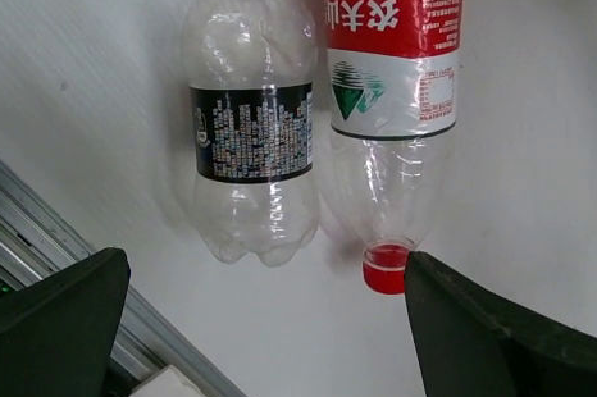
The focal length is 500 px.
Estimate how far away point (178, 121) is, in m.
0.257
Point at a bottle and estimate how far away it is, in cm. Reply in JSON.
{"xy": [249, 40], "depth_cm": 20.7}
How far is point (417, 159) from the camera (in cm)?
23.9
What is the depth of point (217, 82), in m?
0.209
